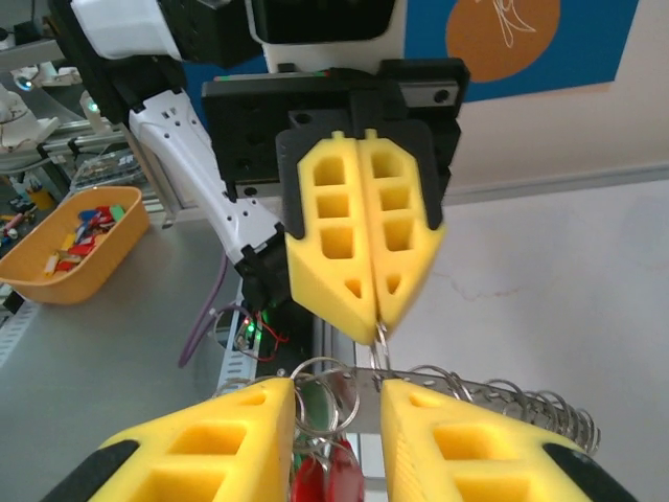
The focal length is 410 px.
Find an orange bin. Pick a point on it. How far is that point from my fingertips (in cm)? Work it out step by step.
Where the fingertips would meet: pixel (338, 398), depth ~ 9.4 cm
Orange bin: pixel (22, 267), depth ~ 67.3 cm
Ahead = object depth - fingertip depth = 67.3 - 9.4 = 57.9 cm
Right of the fingertips ~ -51.4 cm
Down from the fingertips ~ -0.7 cm
Total distance = sqrt(ahead**2 + right**2 + down**2) = sqrt(57.9**2 + (-51.4)**2 + (-0.7)**2) = 77.4 cm
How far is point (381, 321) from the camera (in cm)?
12.0
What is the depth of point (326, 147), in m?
0.132
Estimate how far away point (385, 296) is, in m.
0.121
